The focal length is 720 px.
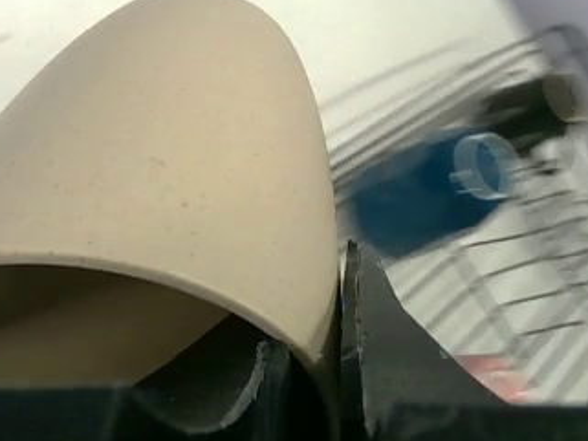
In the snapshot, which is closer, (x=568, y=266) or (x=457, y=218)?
(x=457, y=218)

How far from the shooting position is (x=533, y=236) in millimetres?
704

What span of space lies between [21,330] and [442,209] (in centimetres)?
36.6

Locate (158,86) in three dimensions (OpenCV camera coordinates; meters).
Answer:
(-0.024, -0.024, 0.127)

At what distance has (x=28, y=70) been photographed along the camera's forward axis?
0.494 meters

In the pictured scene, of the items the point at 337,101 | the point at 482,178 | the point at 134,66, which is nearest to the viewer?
the point at 134,66

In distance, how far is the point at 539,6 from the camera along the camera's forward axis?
798 millimetres

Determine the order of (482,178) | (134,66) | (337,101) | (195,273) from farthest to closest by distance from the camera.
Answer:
1. (337,101)
2. (482,178)
3. (134,66)
4. (195,273)

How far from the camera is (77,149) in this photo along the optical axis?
4.34 inches

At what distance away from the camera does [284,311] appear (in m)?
0.099

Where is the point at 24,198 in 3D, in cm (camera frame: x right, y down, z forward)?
(-3.7, -0.3, 10.2)

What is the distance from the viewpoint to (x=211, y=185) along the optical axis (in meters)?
0.109

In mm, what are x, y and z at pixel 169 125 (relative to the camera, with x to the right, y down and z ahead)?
(-20, -16, 118)

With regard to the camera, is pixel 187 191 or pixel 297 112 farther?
pixel 297 112

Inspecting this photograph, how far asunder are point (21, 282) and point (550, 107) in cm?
55.3

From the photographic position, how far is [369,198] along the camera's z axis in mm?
522

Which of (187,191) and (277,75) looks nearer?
(187,191)

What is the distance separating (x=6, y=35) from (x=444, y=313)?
0.401 metres

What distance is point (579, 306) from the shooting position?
709 mm

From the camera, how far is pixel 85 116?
4.64 inches

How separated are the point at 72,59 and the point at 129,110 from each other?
0.028m

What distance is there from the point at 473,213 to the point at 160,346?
366 millimetres
